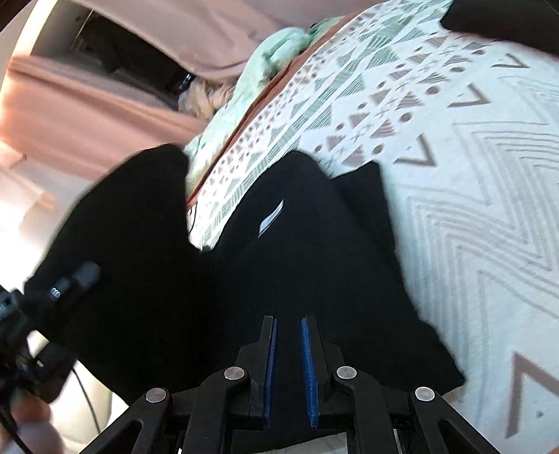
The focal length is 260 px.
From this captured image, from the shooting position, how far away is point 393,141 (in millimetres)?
217

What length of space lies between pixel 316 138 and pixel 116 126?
161.1 centimetres

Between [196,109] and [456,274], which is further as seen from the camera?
[196,109]

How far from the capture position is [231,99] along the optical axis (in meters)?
1.269

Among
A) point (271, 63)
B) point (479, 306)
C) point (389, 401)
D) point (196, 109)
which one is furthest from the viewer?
point (196, 109)

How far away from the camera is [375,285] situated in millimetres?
141

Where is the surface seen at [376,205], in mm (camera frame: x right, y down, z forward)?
(72, -17, 182)

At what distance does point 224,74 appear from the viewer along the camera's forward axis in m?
1.268

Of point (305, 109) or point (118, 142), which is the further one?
point (118, 142)

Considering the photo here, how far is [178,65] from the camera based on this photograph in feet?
4.985

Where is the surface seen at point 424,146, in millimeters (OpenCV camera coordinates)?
(118, -70, 181)

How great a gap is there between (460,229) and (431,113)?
127 mm

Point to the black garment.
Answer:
[317,272]

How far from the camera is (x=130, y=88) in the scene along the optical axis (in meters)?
1.260

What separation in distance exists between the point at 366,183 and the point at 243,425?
0.626ft

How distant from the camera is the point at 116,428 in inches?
1.66

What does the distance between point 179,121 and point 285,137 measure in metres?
1.242

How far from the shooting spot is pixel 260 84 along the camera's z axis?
3.010 ft
